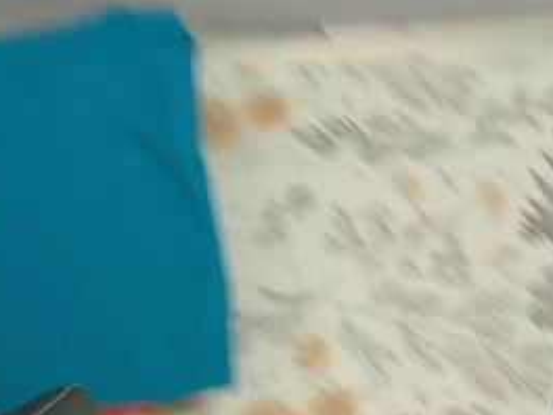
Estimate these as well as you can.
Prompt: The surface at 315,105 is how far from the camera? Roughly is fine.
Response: 22 in

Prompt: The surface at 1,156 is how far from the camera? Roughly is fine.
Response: 18 in

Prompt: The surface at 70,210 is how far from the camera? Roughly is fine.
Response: 17 in

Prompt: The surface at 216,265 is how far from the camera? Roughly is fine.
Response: 17 in

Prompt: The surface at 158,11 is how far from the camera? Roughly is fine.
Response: 19 in

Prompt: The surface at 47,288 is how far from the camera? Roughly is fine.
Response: 17 in

